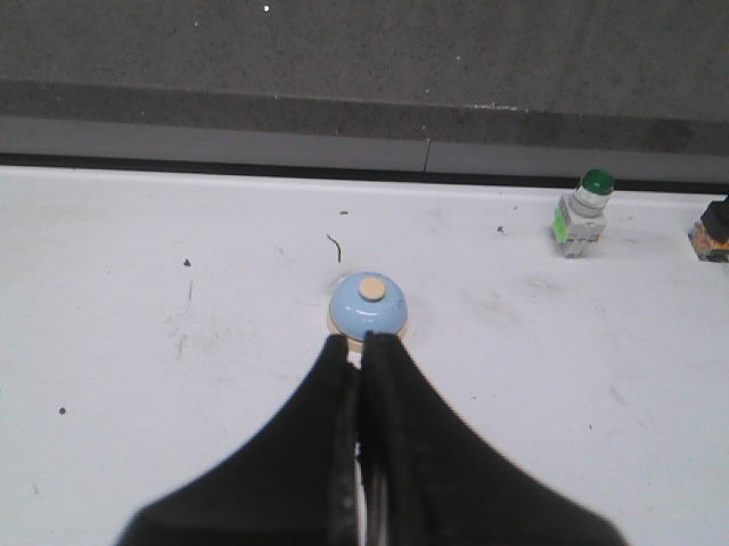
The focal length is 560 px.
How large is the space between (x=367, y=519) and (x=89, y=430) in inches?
13.13

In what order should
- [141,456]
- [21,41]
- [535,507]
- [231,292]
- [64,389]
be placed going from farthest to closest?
[21,41], [231,292], [64,389], [141,456], [535,507]

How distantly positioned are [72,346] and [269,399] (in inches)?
5.88

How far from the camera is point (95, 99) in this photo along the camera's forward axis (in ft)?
1.547

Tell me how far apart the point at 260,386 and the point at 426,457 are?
0.341 m

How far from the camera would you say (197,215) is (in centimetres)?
50.0

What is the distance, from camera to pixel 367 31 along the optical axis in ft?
1.810

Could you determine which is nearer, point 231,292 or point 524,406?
point 524,406

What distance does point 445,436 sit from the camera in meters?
0.079

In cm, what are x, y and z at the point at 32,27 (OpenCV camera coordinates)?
(-30.1, -19.9, 50.8)

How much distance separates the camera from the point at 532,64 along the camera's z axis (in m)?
0.535

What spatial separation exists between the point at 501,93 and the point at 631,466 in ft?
1.025

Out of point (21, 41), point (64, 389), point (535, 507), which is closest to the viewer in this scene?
point (535, 507)

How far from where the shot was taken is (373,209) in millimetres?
523

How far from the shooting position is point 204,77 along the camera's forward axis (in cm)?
47.6

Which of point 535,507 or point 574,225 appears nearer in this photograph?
point 535,507

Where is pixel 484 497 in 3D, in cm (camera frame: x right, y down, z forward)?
(1.3, 2.8, 6.4)

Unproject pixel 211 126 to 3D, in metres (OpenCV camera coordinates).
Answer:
(-0.136, -0.107, 0.496)

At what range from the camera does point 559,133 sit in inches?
19.87

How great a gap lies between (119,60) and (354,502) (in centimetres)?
50.1

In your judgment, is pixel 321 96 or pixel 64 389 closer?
pixel 64 389

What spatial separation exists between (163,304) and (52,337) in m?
0.078

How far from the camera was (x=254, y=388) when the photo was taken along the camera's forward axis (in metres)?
0.395
